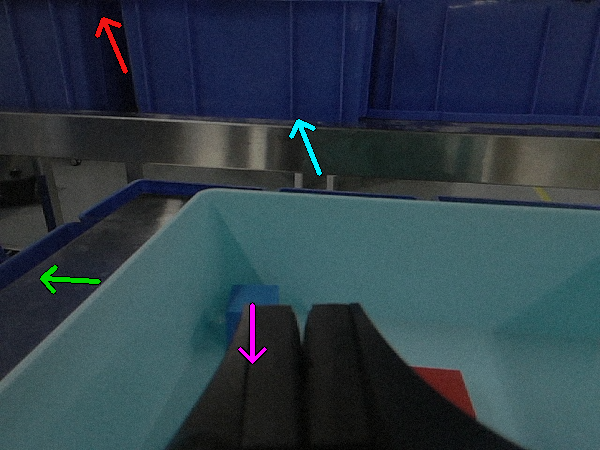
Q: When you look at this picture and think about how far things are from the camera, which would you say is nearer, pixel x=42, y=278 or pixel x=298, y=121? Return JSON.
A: {"result": "pixel x=42, y=278"}
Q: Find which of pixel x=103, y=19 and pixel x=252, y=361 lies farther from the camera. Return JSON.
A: {"result": "pixel x=103, y=19"}
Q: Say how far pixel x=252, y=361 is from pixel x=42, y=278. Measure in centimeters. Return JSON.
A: {"result_cm": 39.9}
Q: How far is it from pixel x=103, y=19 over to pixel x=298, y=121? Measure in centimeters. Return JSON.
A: {"result_cm": 31.2}
